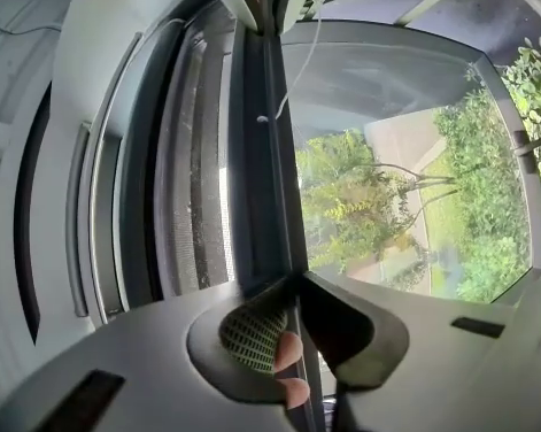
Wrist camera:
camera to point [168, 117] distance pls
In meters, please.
0.193 meters
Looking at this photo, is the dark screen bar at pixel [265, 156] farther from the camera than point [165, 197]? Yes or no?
no
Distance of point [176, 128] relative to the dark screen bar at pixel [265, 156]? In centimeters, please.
16.5 centimeters
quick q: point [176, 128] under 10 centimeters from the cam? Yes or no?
no
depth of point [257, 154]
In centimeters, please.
11.9 centimeters
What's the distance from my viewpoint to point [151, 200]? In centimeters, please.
18.3 centimeters
